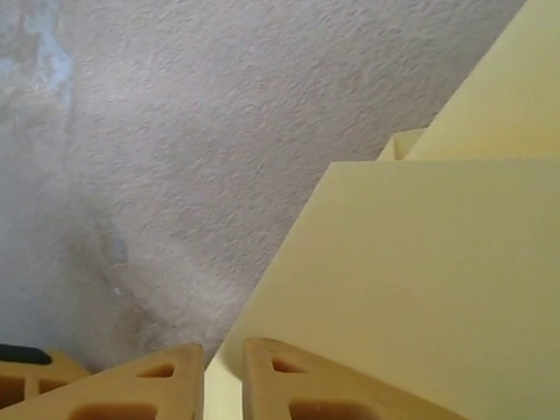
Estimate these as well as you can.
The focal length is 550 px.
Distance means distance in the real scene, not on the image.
Going straight from point (474,298) to point (274,355) covers 1.3 inches.
Point (274,355) lies at roughly 3.4 inches from the camera.
The estimated distance from the layered paper plane near (477,296) to point (260,408) is 1.2 inches.
The layered paper plane near (477,296) sits 2.6 inches from the camera.
Point (206,3) appears at a camera distance of 3.7 inches.
Of point (474,298) and point (54,276), the shallower in depth is point (474,298).
The distance from the camera to point (296,353) is 3.4 inches.
